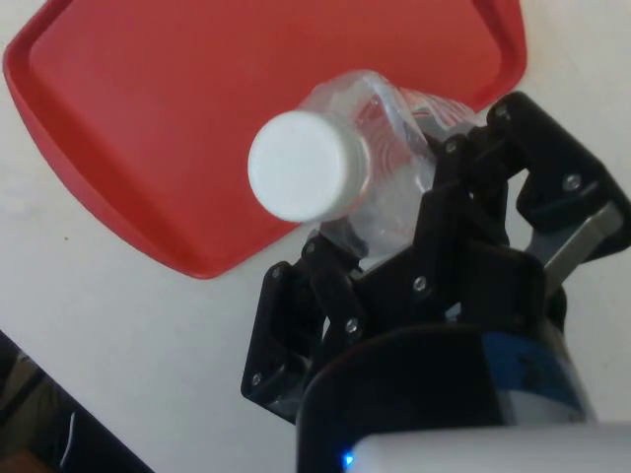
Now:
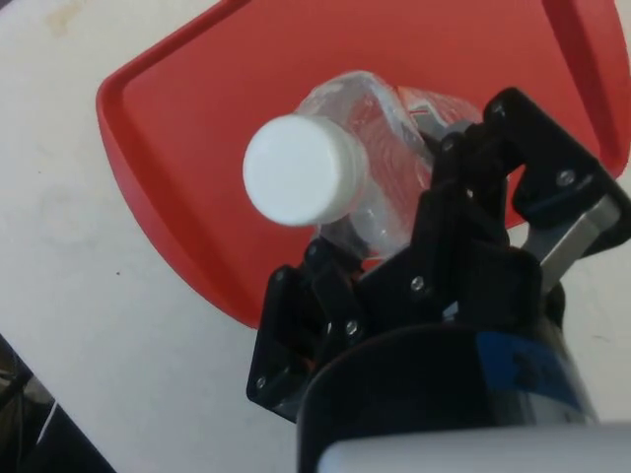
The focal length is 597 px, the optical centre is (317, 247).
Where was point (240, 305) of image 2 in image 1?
[179, 257]
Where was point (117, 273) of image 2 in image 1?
[65, 238]
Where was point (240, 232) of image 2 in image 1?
[167, 184]
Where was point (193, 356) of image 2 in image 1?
[151, 312]
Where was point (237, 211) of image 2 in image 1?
[160, 163]
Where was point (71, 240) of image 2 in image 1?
[17, 211]
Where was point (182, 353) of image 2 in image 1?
[141, 310]
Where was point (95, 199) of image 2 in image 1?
[29, 168]
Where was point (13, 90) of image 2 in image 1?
out of view
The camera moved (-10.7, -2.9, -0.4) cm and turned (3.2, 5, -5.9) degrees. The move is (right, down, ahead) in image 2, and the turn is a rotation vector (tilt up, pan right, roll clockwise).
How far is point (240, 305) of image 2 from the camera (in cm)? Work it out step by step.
In image 1: (179, 257)
Lens distortion: small
With the camera's turn undone = (179, 257) rotated by (-3.2, -5, 5.9) degrees = (121, 274)
Shift in x = 121 - 240 = -119 px
Pixels from centre = 121 - 317 = -196 px
Depth = (focal length × move right - pixels from centre × move ahead) / shift = (597 × (-10.7) - (-196) × (-0.4)) / (-119) = (-6387.9 - 78.4) / (-119) = -6466.3 / (-119) = 54.3 cm
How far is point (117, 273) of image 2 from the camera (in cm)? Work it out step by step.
In image 1: (65, 238)
Lens distortion: small
With the camera's turn undone = (65, 238) rotated by (-3.2, -5, 5.9) degrees = (2, 242)
Shift in x = 2 - 117 = -115 px
Pixels from centre = 2 - 317 = -315 px
Depth = (focal length × move right - pixels from centre × move ahead) / shift = (597 × (-10.7) - (-315) × (-0.4)) / (-115) = (-6387.9 - 126) / (-115) = -6513.9 / (-115) = 56.6 cm
